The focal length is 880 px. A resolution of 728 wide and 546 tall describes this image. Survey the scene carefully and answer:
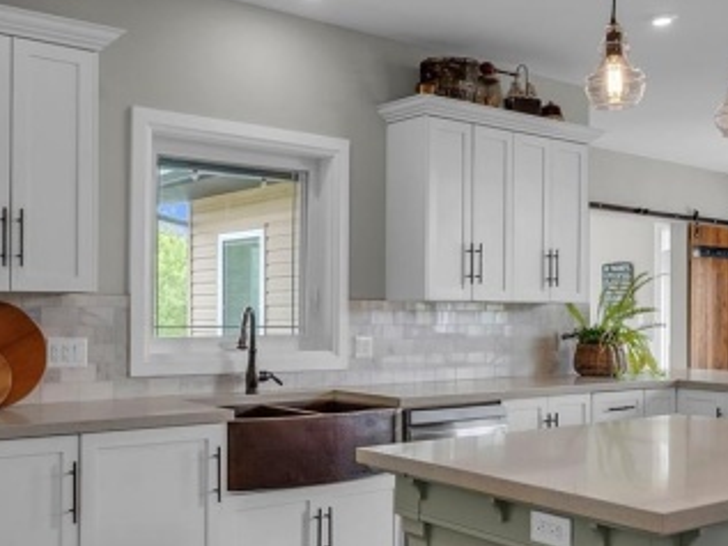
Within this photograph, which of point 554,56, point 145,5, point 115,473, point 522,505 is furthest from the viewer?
point 554,56

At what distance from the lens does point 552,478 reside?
78.2 inches

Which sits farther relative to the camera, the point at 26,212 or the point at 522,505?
the point at 26,212

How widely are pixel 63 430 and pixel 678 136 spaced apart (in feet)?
18.4

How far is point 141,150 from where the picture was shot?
3.72m

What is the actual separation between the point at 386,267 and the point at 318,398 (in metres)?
0.93

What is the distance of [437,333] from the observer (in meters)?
4.82

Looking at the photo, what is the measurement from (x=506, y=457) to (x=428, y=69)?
9.21ft

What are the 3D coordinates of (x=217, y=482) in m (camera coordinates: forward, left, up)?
(3.19, 0.54, -0.77)

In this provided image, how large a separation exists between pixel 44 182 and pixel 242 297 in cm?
119

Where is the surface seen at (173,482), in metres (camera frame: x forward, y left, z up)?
(3.08, 0.67, -0.75)

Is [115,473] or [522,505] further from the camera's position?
[115,473]

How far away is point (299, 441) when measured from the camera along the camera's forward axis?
335cm

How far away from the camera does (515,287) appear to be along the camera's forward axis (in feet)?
15.8

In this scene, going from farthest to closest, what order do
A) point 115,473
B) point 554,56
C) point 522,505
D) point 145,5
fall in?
point 554,56
point 145,5
point 115,473
point 522,505

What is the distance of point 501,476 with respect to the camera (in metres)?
2.01

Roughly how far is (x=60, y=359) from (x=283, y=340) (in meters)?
1.13

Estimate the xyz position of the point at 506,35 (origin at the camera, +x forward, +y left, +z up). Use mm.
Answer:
(4662, -740, 1229)

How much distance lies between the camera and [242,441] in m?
3.25

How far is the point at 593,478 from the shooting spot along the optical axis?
2.00 meters

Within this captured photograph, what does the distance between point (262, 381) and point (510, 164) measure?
181 centimetres

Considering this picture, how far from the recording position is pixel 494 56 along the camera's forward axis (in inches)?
199

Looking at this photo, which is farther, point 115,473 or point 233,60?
point 233,60
